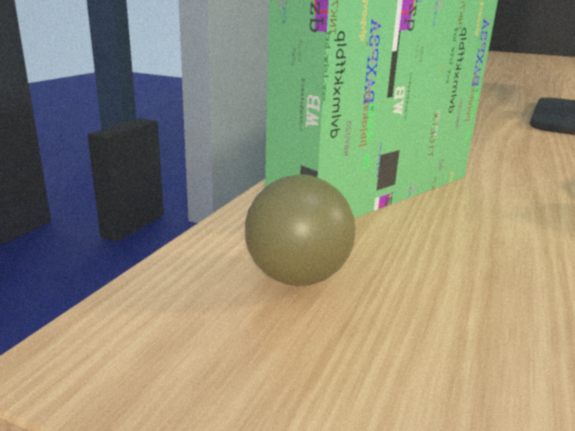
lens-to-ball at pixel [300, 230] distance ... 24.8 cm
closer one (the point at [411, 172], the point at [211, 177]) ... The point at [411, 172]
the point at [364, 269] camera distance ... 30.2 cm
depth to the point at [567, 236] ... 35.6 cm
